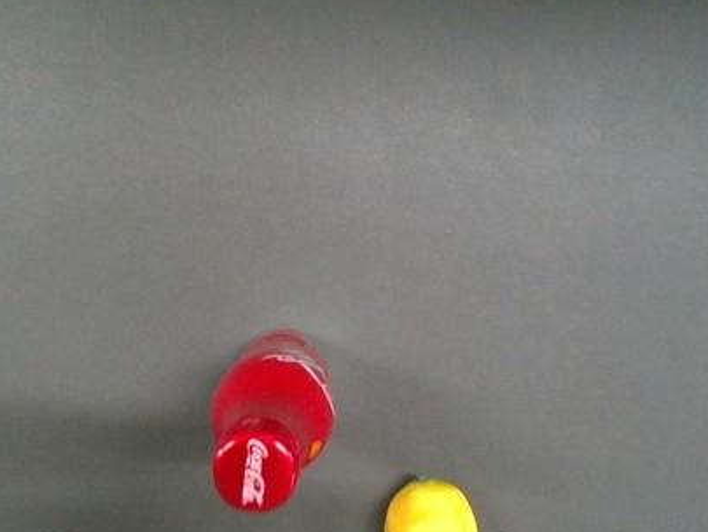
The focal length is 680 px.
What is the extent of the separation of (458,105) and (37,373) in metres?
0.285

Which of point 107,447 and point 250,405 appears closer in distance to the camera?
point 250,405

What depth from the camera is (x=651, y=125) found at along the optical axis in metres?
0.399

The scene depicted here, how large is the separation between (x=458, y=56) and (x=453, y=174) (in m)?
0.065

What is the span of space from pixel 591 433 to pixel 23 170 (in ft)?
1.183

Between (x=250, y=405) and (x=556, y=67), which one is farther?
(x=556, y=67)

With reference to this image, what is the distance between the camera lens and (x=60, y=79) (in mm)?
374

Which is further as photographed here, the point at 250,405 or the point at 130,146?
the point at 130,146

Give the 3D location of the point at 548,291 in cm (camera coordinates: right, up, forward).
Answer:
(11.1, -1.5, 39.5)

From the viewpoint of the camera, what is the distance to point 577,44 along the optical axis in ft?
1.297

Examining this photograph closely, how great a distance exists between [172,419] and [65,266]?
10.6 cm

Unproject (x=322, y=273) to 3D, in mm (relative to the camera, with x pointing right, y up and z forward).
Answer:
(-18, -5, 386)

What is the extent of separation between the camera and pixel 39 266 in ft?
1.227

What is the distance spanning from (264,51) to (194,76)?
0.136ft

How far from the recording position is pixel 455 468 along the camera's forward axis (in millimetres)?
392

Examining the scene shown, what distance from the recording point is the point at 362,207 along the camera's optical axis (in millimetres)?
387

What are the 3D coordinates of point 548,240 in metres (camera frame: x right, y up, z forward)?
(0.110, 0.014, 0.395)

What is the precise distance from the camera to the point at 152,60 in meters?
0.378

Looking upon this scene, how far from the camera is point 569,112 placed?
1.296ft

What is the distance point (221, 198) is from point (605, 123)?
22.2 cm

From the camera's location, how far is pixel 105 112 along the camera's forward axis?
37.6 centimetres
